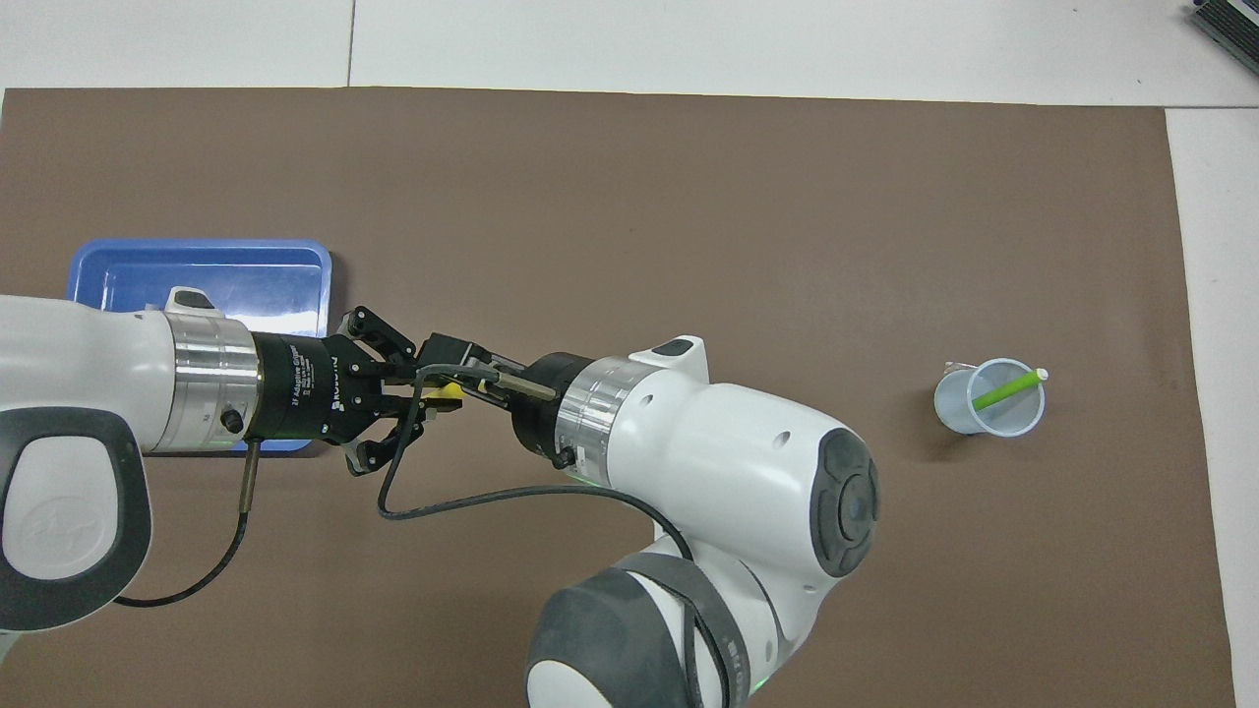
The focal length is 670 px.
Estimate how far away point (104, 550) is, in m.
0.348
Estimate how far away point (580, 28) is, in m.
0.946
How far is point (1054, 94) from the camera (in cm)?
93.7
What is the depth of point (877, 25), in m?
0.960
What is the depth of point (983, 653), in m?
0.833
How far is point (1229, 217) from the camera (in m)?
0.923
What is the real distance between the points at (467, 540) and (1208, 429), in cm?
96.6
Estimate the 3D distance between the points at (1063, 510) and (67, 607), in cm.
98.4
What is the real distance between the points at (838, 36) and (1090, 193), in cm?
40.8
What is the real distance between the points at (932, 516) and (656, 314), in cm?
43.7
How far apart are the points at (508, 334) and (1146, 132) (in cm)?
92.4
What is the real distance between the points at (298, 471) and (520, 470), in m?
0.279
